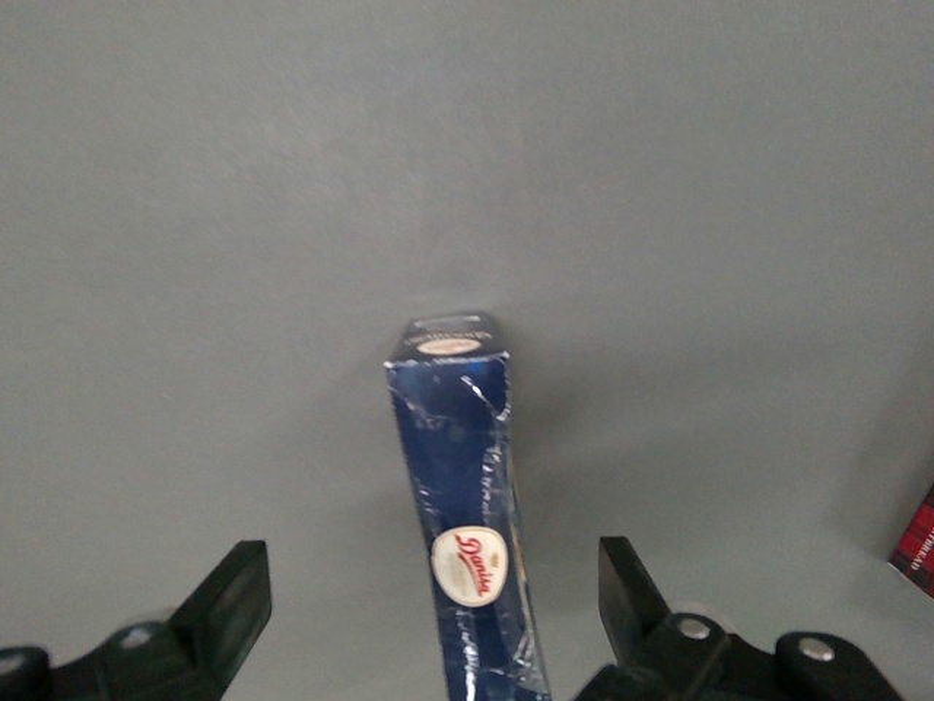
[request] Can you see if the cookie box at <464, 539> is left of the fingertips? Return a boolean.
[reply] False
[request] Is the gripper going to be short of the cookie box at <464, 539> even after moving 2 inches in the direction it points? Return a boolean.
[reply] False
